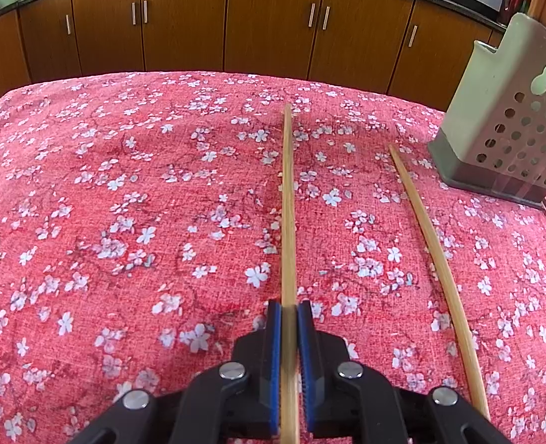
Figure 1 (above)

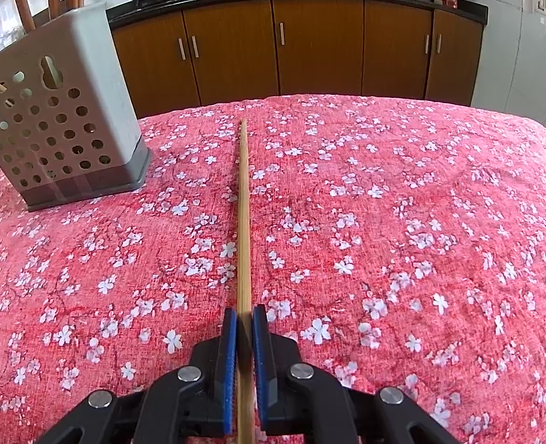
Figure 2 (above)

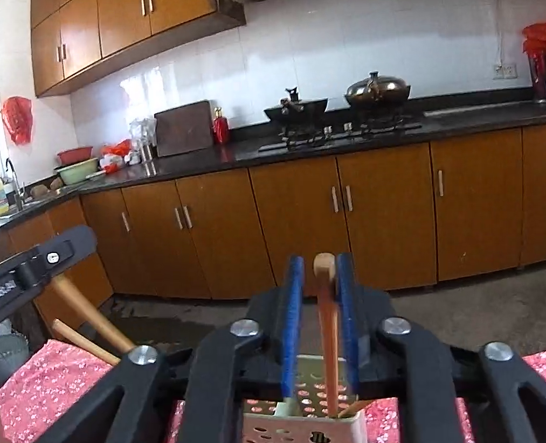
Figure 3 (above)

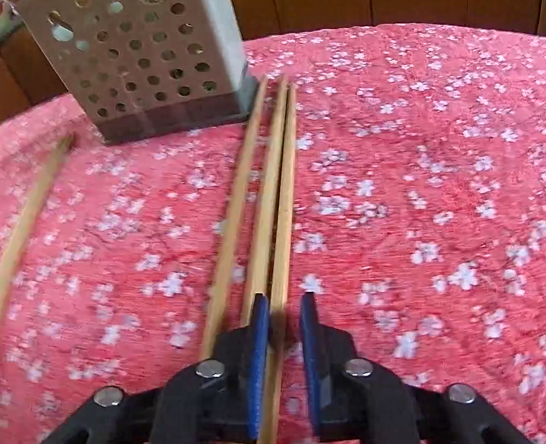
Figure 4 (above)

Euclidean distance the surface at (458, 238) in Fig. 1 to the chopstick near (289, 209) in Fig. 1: 4.4 inches
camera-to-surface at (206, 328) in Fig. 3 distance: 64.8 inches
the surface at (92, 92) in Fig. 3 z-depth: 87.6 inches
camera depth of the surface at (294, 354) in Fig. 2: 3.5 inches
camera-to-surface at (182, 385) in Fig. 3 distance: 2.9 inches
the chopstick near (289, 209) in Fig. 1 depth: 6.6 inches
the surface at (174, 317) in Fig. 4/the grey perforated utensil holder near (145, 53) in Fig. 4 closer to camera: The surface at (174, 317) in Fig. 4
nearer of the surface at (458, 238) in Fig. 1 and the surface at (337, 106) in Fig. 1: The surface at (458, 238) in Fig. 1
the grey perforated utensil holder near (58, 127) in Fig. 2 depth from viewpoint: 6.2 inches
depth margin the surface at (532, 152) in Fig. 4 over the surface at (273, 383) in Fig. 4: 1.5 inches
